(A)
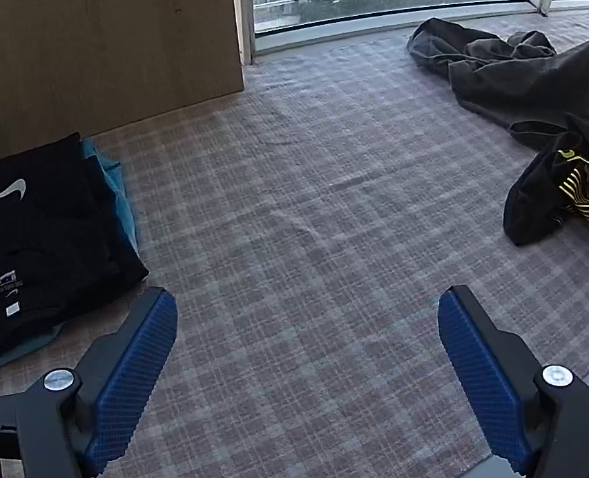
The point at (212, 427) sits 33.0 cm from the camera.
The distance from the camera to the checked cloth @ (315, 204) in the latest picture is 49.1 cm.
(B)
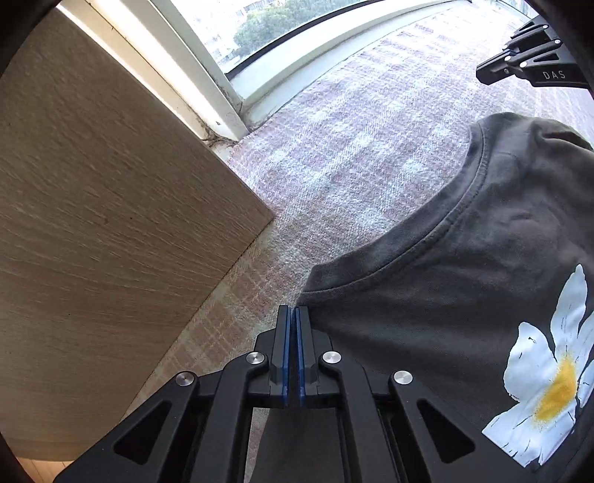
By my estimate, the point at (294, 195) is 23.1 cm from the camera.
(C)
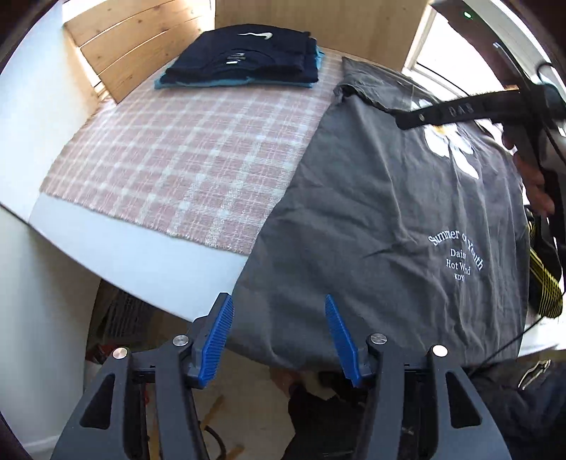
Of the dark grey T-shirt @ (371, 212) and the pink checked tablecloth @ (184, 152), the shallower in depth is the dark grey T-shirt.
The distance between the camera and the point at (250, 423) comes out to 83.5 cm.
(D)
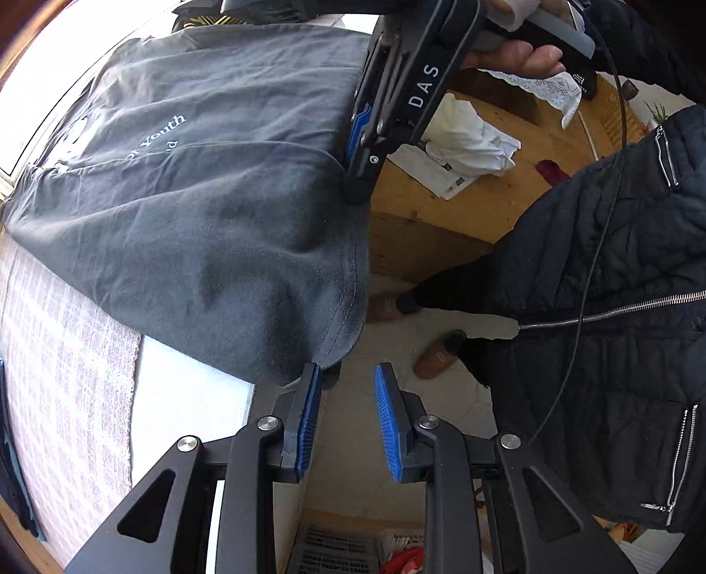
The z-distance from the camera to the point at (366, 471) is 101.5 cm.
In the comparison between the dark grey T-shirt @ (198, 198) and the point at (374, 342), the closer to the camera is the dark grey T-shirt @ (198, 198).
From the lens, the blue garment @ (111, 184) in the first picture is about 46.2 cm away.
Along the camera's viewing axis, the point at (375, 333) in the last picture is 107.9 cm out.
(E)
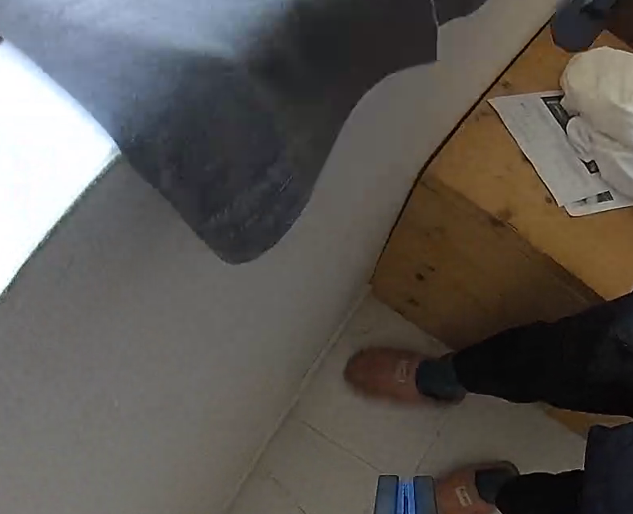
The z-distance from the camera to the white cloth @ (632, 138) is 65.8 cm.
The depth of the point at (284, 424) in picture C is 85.0 cm.
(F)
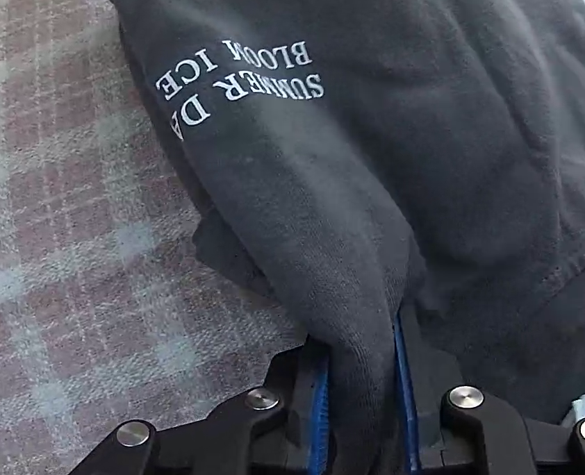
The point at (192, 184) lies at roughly 15.9 cm from the camera.
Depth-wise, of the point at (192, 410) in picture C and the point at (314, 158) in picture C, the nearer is the point at (192, 410) in picture C.
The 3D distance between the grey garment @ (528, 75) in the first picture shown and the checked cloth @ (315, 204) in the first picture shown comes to 43.0 cm.
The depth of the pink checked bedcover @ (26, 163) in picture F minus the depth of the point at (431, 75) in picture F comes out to 2.7 cm.
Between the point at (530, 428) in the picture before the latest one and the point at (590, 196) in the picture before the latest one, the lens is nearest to the point at (590, 196) in the picture before the latest one.
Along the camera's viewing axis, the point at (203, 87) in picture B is 18.4 cm out.
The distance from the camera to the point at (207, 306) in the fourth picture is 13.2 cm.
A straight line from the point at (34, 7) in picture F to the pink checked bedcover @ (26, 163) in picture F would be 7.7 cm long.
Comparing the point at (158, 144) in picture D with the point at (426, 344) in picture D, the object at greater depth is the point at (426, 344) in picture D.
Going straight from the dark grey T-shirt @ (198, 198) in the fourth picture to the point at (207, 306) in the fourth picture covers 6.6 cm.
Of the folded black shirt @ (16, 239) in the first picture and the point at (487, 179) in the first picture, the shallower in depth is the folded black shirt @ (16, 239) in the first picture.
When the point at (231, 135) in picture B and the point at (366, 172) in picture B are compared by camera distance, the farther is the point at (231, 135) in picture B.
